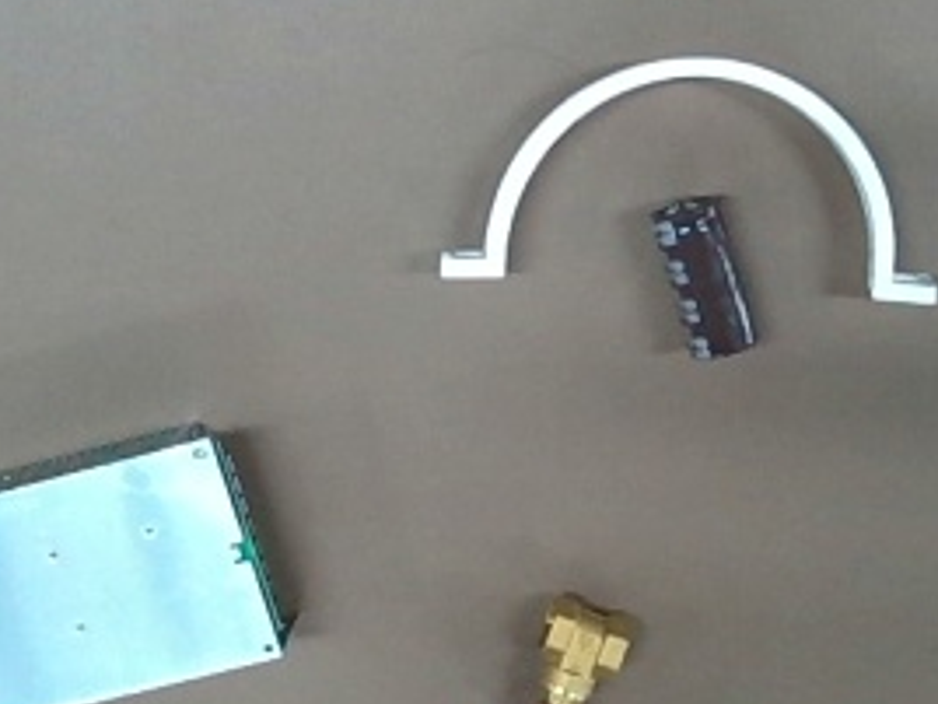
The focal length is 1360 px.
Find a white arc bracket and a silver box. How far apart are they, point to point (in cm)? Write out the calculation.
White arc bracket: at (463, 267), depth ~ 53.9 cm
Silver box: at (96, 569), depth ~ 55.4 cm
Difference in the image plane ~ 19.5 cm
Depth difference = 55.4 - 53.9 = 1.5 cm
Total distance = sqrt(difference in the image plane**2 + depth difference**2) = sqrt(19.5**2 + 1.5**2) = 19.6 cm
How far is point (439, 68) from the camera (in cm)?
54.8
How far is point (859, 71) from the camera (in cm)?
54.6
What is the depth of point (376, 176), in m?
0.557
